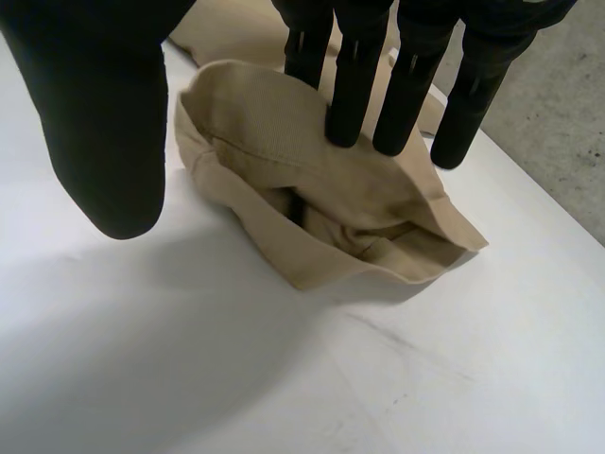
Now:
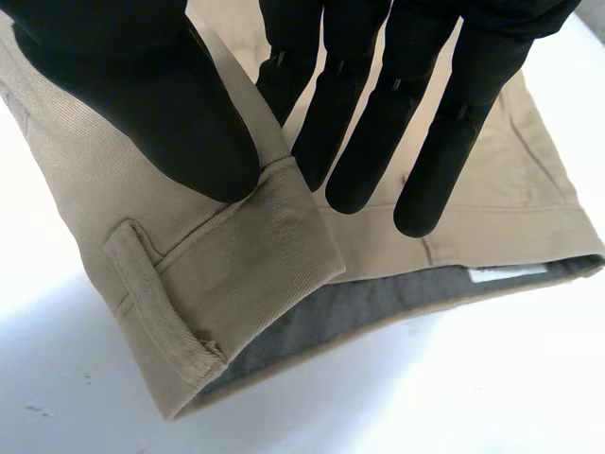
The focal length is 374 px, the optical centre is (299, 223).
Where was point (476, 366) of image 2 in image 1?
out of view
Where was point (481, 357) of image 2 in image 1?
out of view
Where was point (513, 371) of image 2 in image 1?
out of view
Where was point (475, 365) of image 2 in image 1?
out of view
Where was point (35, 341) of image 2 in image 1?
out of view
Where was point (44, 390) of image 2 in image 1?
out of view
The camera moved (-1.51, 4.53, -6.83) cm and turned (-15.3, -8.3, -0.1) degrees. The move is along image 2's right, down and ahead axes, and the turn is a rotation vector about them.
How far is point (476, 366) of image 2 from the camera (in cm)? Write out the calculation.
Match in image 1: out of view, so can't triangulate
Estimated depth ≈ 20.5 cm
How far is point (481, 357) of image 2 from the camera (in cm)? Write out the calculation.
Match in image 1: out of view, so can't triangulate
Estimated depth ≈ 20.9 cm
